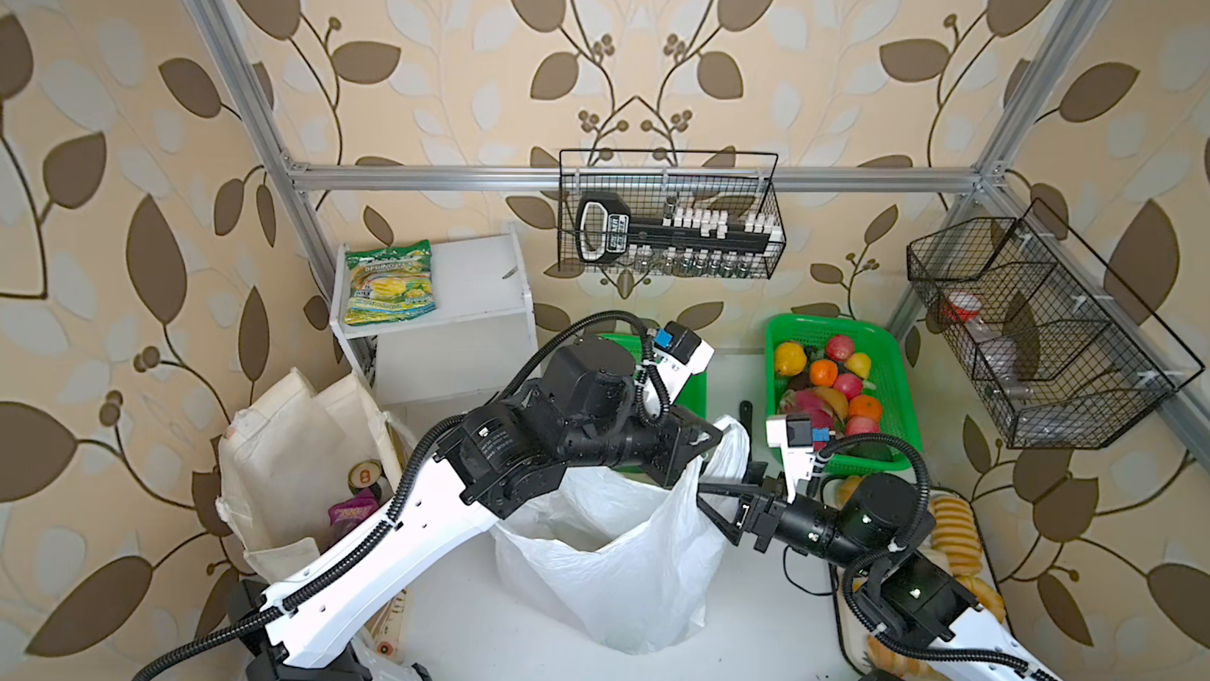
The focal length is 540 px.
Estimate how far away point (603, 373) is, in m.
0.42
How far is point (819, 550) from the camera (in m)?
0.58
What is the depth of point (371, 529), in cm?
41.9
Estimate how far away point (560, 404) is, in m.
0.43
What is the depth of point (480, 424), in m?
0.43
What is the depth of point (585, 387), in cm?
42.7
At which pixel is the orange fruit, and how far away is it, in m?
(823, 372), 1.106 m
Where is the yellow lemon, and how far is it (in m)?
(790, 358), 1.096 m
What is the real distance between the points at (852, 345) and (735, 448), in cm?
65.9
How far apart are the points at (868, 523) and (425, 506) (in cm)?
39.7
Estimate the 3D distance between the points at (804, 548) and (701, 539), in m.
0.12
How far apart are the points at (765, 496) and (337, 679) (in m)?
0.42
